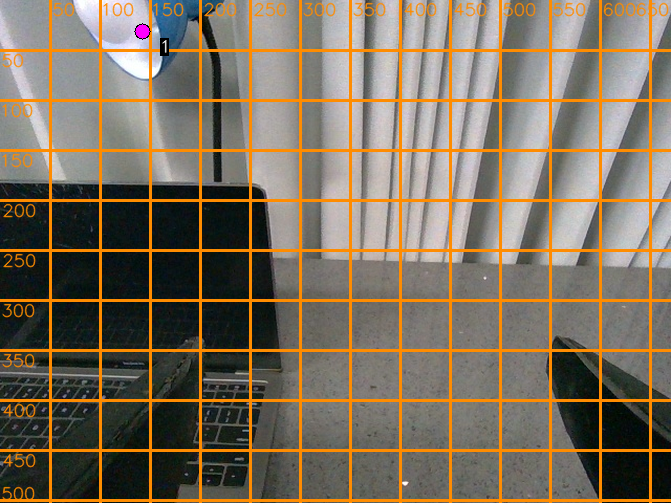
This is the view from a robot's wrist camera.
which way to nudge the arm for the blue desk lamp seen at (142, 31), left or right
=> left
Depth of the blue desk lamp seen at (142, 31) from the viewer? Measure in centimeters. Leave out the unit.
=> 35.3
